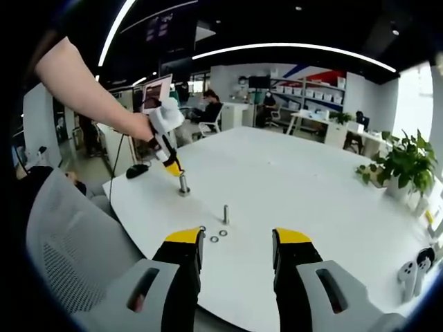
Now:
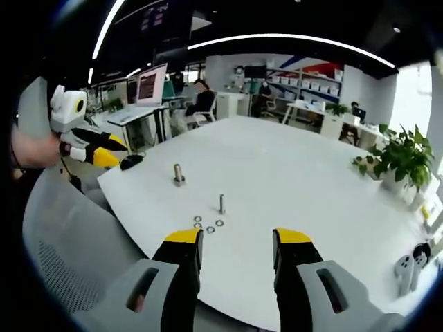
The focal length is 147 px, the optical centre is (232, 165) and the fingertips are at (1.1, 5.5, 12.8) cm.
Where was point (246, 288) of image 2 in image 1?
[246, 294]
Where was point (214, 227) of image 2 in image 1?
[218, 237]
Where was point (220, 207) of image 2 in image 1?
[224, 217]
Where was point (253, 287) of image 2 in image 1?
[253, 293]
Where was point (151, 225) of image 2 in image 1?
[155, 233]
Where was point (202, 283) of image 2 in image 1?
[202, 283]
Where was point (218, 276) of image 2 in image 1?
[220, 283]
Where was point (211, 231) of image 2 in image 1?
[215, 241]
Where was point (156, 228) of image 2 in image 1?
[159, 236]
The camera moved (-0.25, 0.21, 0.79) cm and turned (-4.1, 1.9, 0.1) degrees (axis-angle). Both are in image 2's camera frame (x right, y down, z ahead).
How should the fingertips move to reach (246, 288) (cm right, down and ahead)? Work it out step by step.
Match in image 1: (246, 294)
Lens distortion: too large to triangulate
Depth ≈ 18.7 cm
Right of the camera ≈ 2.4 cm
Down from the camera ≈ 21.1 cm
From the fingertips = (right, down, depth) - fingertips = (2.4, 21.1, 18.7) - (1.1, 5.5, 12.8) = (1.3, 15.6, 5.9) cm
Between the fingers? no
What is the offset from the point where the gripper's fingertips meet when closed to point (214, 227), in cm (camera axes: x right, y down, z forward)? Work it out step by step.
Match in image 1: (218, 237)
Lens distortion: small
Without the rotation = (218, 237) rotated by (4.1, -1.9, -0.1) degrees = (214, 225)
Parallax in y = 225 - 227 = -2 px, too small to triangulate
Depth ≈ 30.2 cm
Right of the camera ≈ -3.8 cm
Down from the camera ≈ 13.7 cm
From the fingertips = (right, down, depth) - fingertips = (-3.8, 13.7, 30.2) - (1.1, 5.5, 12.8) = (-4.9, 8.2, 17.4) cm
Between the fingers? no
